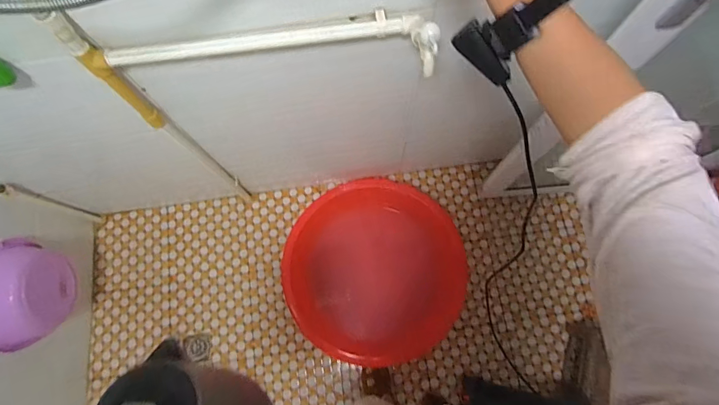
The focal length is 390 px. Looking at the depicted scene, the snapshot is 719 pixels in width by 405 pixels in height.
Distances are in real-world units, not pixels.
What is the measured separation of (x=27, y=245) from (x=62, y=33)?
84.3 cm

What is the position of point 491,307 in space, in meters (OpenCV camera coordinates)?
(0.464, 0.368, 1.377)

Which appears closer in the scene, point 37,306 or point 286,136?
point 37,306

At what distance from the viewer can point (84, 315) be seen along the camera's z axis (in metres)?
1.426

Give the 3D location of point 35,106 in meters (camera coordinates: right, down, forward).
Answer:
(-1.000, -0.296, 1.211)

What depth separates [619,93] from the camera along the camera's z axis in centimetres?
32.2

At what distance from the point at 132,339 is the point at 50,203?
554 mm

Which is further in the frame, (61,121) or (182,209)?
(182,209)

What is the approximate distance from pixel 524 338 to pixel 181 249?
4.202ft

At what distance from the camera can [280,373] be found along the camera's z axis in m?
1.364

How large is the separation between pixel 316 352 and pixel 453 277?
550 mm

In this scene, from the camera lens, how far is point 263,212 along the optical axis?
1.506m

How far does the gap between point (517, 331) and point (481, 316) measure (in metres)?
0.125

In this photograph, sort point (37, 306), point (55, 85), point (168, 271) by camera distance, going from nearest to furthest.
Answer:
point (37, 306)
point (55, 85)
point (168, 271)

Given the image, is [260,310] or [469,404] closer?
[469,404]

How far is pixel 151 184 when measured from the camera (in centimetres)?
150.9

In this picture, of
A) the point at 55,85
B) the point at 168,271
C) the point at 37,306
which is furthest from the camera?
the point at 168,271

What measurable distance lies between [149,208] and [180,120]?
17.42 inches

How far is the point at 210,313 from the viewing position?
1.424 m

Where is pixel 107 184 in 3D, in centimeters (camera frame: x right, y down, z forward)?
(-93.7, -6.7, 146.1)

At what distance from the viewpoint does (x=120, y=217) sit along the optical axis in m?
1.511

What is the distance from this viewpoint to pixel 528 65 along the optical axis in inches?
14.32

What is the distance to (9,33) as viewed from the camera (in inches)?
43.60
